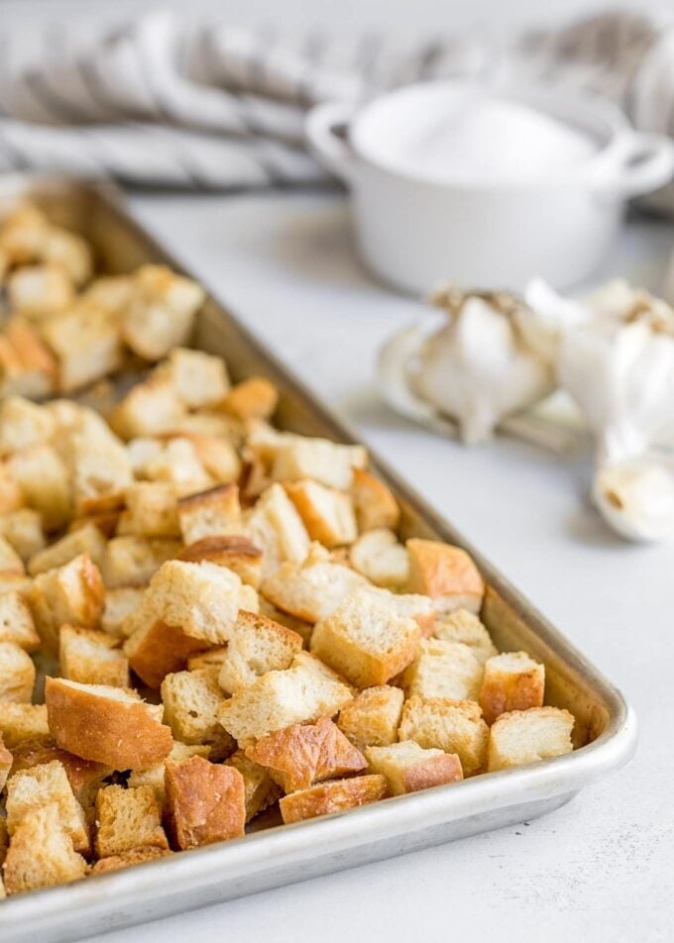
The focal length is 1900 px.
- Which is the more faraway one, the papery garlic skin at pixel (479, 368) or the spot at pixel (48, 261)?
= spot at pixel (48, 261)
- Let me know the depth of the toasted bread cube at pixel (282, 700). Report lengths in cm. Number only.
= 44.2
- Say the depth of the bowl handle at pixel (330, 138). Report lengths in cm. Number only.
= 69.8
- depth of the golden brown crouton at pixel (106, 724)
Report lengths in cm. Number only.
= 43.9
- Depth to the spot at pixel (36, 313), please. Report lengths in cm. Number only.
= 68.4
- How far is the spot at pixel (553, 573) from where the picture was taken? Report lengths in cm. Number only.
= 54.3
